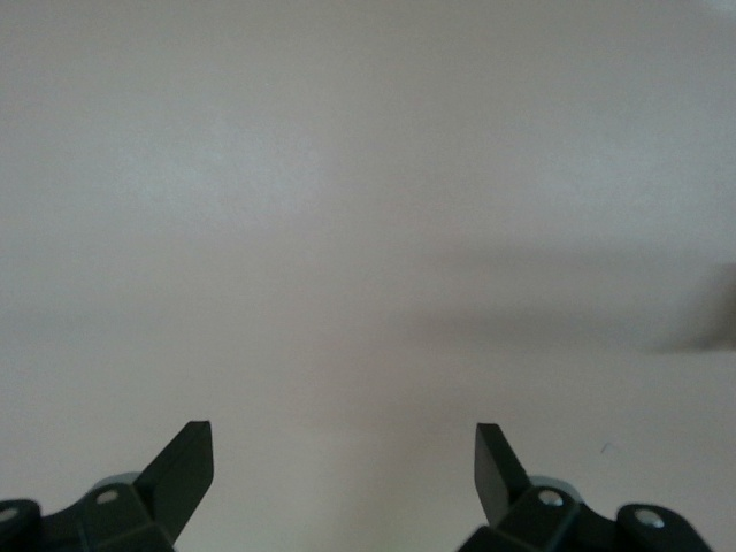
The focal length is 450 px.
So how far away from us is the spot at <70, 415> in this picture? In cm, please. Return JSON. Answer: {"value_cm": 62.6}
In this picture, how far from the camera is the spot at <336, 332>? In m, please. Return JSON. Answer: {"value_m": 0.605}
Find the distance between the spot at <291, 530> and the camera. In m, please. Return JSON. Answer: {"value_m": 0.654}
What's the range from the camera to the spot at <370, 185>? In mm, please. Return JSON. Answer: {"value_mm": 574}
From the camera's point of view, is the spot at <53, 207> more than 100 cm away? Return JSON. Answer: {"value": false}
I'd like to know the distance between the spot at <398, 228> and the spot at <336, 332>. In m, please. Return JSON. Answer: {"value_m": 0.163}
